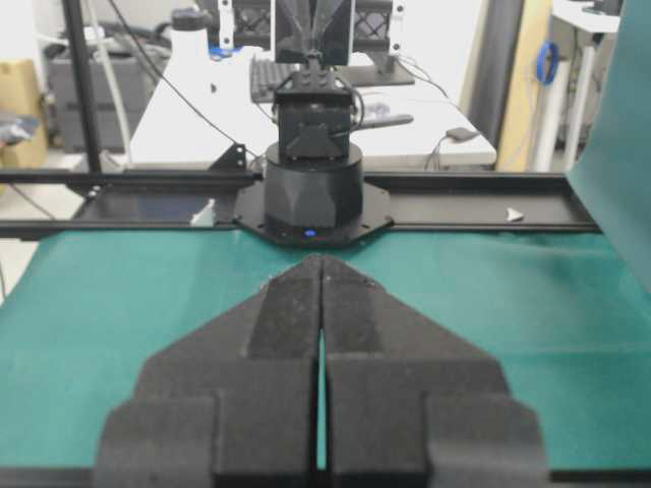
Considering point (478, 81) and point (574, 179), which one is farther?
point (478, 81)

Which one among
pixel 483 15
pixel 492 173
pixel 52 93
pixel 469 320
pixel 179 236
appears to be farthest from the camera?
pixel 52 93

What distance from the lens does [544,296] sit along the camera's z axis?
0.699 m

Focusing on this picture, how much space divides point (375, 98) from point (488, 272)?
0.834 metres

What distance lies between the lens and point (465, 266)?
750 millimetres

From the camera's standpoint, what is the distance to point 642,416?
54.4cm

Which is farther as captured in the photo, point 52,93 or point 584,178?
point 52,93

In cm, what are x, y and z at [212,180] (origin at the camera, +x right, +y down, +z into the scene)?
(-15.7, -10.5, 94.9)

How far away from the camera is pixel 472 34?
245.9 centimetres

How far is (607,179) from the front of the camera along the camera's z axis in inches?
31.68

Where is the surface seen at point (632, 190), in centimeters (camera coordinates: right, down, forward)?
(35.0, -7.1, 74.4)

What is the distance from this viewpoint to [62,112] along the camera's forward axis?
327.6cm

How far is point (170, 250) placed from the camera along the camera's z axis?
2.541 ft

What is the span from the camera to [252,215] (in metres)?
0.825

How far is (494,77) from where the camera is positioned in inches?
97.93

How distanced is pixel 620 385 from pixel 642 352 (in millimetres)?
62

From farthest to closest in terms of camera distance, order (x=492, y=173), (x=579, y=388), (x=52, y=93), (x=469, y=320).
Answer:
(x=52, y=93)
(x=492, y=173)
(x=469, y=320)
(x=579, y=388)

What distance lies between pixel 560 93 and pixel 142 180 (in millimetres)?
2053

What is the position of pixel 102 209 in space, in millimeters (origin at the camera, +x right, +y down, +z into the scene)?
(-289, -58, 873)

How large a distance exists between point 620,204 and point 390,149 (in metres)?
0.503

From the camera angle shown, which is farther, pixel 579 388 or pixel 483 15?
pixel 483 15

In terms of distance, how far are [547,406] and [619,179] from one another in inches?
13.65

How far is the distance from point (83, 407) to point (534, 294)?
1.505ft
